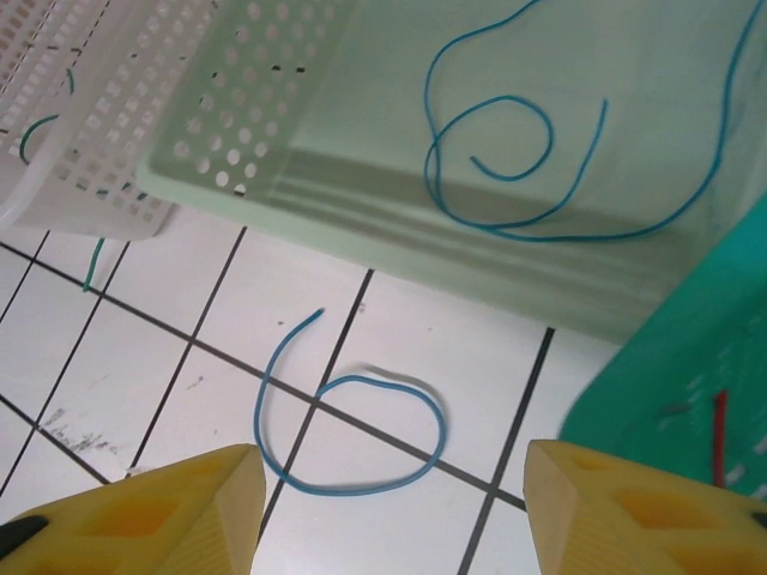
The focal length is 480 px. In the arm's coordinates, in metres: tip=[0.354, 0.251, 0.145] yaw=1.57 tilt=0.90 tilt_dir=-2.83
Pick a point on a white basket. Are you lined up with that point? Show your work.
White basket: pixel (108, 180)
Spot straight below the gripper: (502, 473)
Gap right in the picture ~ -0.200 m
Gap up in the picture ~ 0.162 m
Picture right, in the arm's axes = (cos(yaw), sin(yaw)) = (cos(1.57), sin(1.57)) = (0.001, 1.000)
Picture up, in the arm's axes = (-sin(yaw), cos(yaw)) = (-1.000, 0.001)
Move = gap right * picture right + gap up * picture up = -0.200 * (0.001, 1.000) + 0.162 * (-1.000, 0.001) = (-0.162, -0.200) m
New position = tip + move = (0.354, 0.251) + (-0.162, -0.200) = (0.192, 0.051) m
Length of the move = sqrt((-0.162)**2 + (-0.200)**2) = 0.257 m
Lined up (within 0.02 m)? 0.257 >= 0.02, so no
